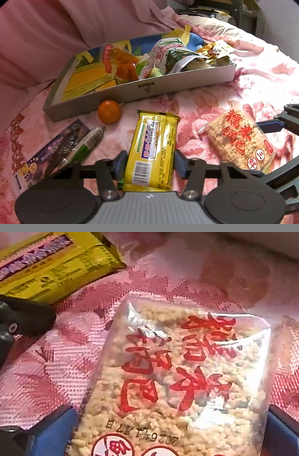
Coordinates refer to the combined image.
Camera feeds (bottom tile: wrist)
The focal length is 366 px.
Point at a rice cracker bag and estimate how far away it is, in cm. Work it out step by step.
Position in the image: (169, 407)
Edges: (85, 397), (264, 425)
Apparent span = √((264 − 85)² + (425 − 397)²) = 181 px
Physical span ≈ 6.5 cm
Depth = focal length × physical span / apparent span = 366 × 6.5 / 181 = 13.1 cm
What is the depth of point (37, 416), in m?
0.156
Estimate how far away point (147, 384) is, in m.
0.132
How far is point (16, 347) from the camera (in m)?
0.177
